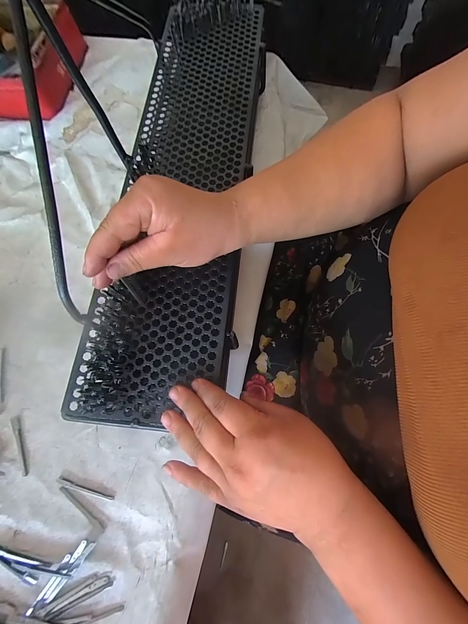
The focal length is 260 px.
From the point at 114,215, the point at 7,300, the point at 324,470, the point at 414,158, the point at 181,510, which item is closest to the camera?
the point at 324,470

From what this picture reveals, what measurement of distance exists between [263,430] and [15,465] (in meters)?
0.307

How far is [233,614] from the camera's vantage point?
24.16 inches

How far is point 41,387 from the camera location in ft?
1.075

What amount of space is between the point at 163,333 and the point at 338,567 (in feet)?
0.764

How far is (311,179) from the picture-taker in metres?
0.257

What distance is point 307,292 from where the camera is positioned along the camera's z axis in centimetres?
37.3

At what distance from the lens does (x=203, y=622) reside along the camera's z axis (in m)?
0.595

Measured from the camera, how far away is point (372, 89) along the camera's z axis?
121.6 cm

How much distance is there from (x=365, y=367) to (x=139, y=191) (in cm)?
24.0

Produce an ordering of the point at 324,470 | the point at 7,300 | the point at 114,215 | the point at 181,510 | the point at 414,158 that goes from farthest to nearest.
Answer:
the point at 7,300
the point at 181,510
the point at 414,158
the point at 114,215
the point at 324,470

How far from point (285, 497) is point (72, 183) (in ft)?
1.602

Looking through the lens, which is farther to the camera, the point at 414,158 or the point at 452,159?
the point at 414,158

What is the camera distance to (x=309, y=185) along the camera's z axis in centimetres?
25.8

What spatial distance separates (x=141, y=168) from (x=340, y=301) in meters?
0.286

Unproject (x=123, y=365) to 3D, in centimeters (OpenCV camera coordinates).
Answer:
(-10.7, 5.5, 26.2)

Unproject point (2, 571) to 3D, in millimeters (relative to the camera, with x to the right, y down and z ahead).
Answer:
(-237, 269, 268)

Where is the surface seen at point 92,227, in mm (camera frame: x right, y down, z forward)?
(-198, -118, 393)

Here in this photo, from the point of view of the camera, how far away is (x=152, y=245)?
21.9 cm

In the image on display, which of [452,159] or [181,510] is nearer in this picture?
[452,159]

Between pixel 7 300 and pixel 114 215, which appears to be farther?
pixel 7 300

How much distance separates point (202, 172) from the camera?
330 mm

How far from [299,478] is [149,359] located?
171mm
